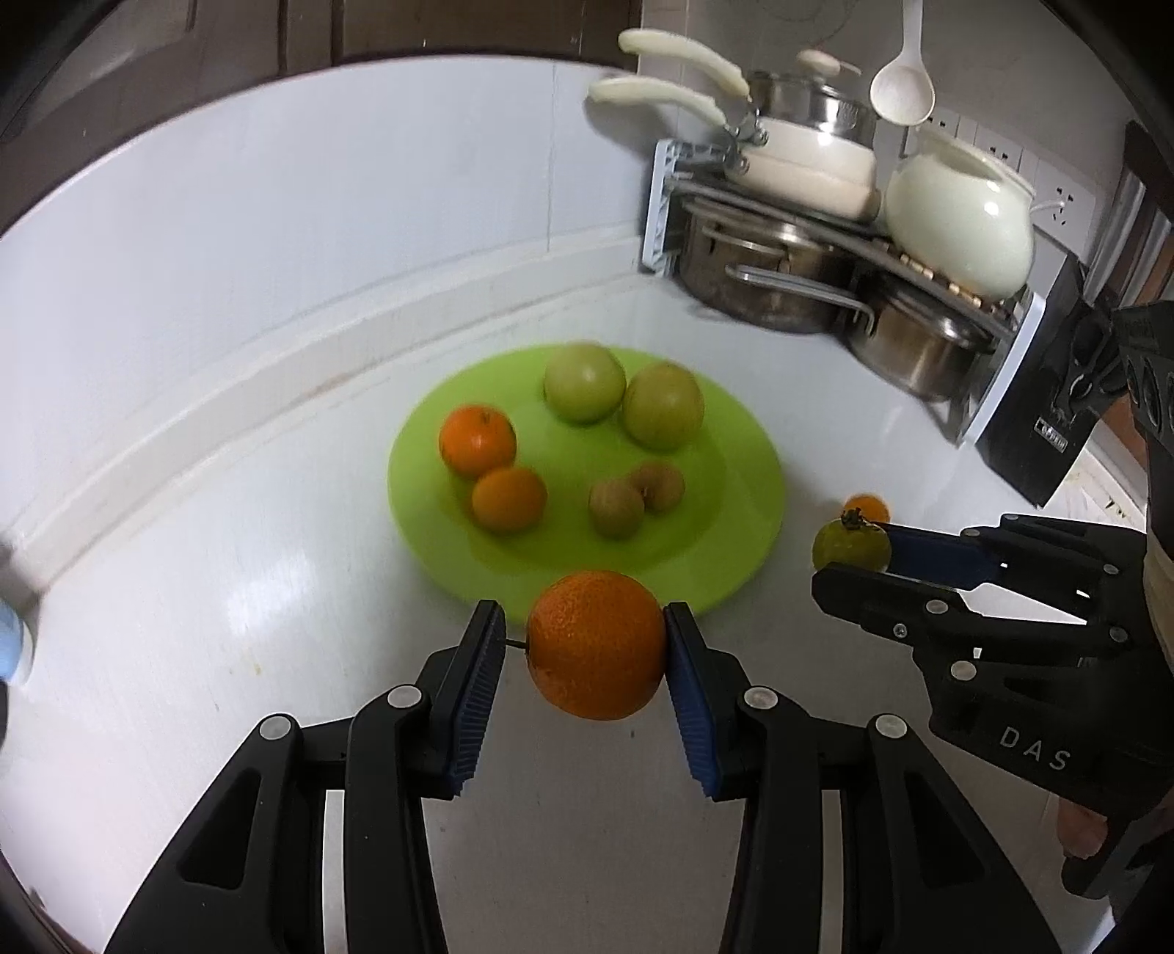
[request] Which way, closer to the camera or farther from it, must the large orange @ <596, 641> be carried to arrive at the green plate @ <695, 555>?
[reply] Farther
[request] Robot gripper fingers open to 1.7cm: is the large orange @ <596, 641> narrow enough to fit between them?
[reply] No
